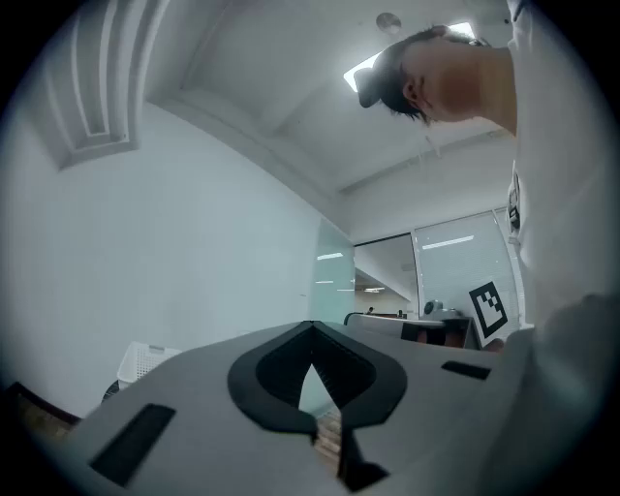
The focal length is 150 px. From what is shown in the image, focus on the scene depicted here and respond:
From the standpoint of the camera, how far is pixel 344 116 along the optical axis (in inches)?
58.60

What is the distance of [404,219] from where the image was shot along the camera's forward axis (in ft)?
5.900

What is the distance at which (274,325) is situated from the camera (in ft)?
3.759

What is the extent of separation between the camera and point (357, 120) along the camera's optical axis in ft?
4.967

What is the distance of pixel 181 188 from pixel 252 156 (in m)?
0.949

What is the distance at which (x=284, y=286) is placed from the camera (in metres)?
1.301

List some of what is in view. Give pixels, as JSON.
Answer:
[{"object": "basket", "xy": [145, 360]}]

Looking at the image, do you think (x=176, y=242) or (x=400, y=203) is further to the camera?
(x=400, y=203)

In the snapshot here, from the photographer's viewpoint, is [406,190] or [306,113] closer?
[306,113]

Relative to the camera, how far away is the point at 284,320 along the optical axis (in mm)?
1219

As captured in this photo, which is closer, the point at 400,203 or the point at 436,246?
the point at 436,246

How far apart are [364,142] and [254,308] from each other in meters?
2.505

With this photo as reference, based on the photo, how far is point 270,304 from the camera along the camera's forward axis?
45.93 inches

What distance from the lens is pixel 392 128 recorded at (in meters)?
1.506

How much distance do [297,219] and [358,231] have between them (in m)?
1.162

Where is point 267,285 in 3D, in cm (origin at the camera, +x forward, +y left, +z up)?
(118.8, 36.1, -30.8)

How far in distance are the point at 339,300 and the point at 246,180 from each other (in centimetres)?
169.0

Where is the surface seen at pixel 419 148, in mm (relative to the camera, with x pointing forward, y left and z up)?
(1616, -1628, 1497)
